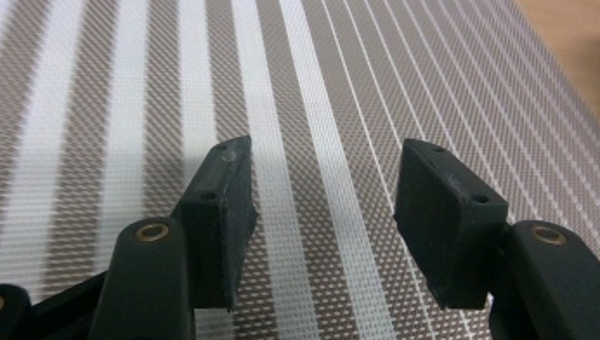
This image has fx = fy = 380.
I need to know if the mat at 184,52 is closer than 4 in to the camera.

No.

camera distance: pixel 313,261 less than pixel 595,243?

Yes.

Given pixel 0,19 and pixel 2,229, return the one farther from the camera. Answer in a sentence.

Between pixel 2,229 and pixel 0,19, the one that lies farther from the camera is pixel 0,19.

How far is pixel 4,266 from where the picture was taken? Round it. Answer in a sentence.

From the lens, pixel 4,266 is about 4 in away.

Quick check: how far is pixel 4,266 from the mat at 184,52? Round it. Answer in a sentence.

The estimated distance from the mat at 184,52 to pixel 4,266 is 3 in.

Quick sanity check: pixel 266,148 more than 2 in out from the camera?

Yes.

